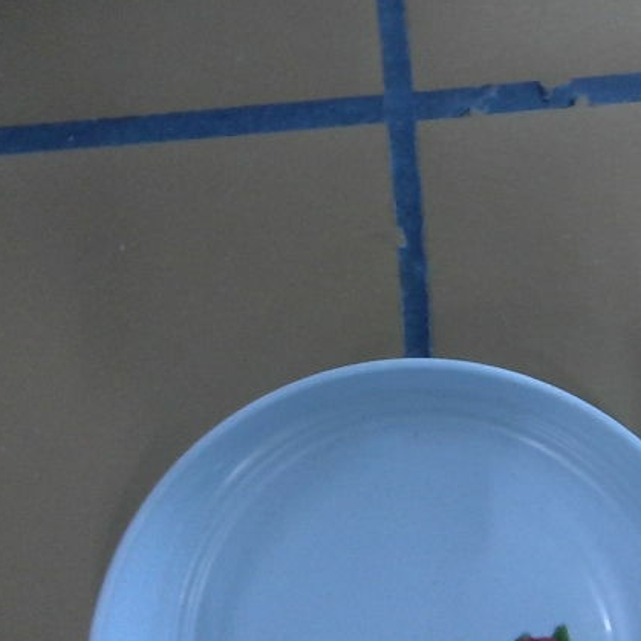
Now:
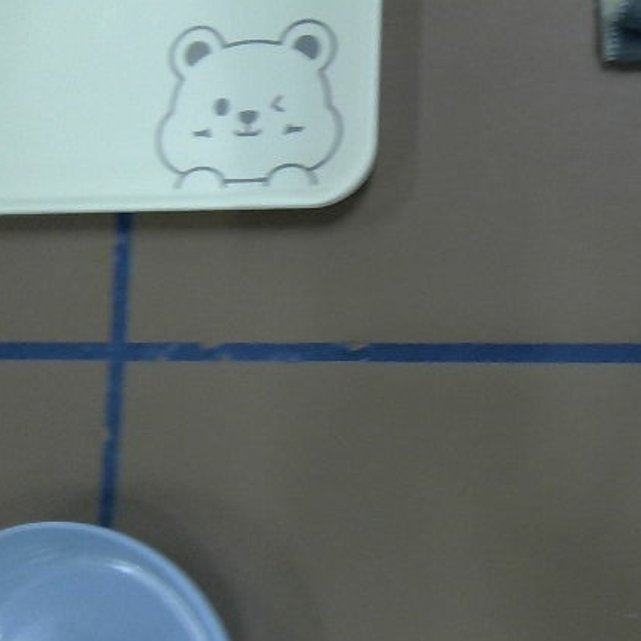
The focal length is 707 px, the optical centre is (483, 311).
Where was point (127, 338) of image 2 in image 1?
[413, 86]
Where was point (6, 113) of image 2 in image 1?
out of view
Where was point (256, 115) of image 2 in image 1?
out of view
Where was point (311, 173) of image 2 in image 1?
out of view
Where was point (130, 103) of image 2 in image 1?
out of view
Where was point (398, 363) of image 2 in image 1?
out of view
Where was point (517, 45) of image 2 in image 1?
out of view
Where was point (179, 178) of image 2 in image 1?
out of view
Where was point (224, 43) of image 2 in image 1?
out of view
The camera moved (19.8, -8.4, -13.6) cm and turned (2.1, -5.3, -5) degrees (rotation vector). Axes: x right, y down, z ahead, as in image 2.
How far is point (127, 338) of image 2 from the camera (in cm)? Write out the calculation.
Match in image 1: (413, 86)
Lens distortion: small
Without the rotation = (413, 86) rotated by (-2.1, 5.3, 5) degrees = (497, 113)
Disparity in x = 497 - 127 = 370 px
Pixels from centre = 497 - 483 = 14 px
Depth = (focal length * move right - pixels from centre * move ahead) / disparity = (707 * 19.8 - 14 * (-13.6)) / 370 = (13998.6 - (-190.4)) / 370 = 14189 / 370 = 38.3 cm
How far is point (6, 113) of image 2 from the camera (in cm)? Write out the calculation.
Match in image 1: out of view, so can't triangulate
Depth ≈ 39.7 cm
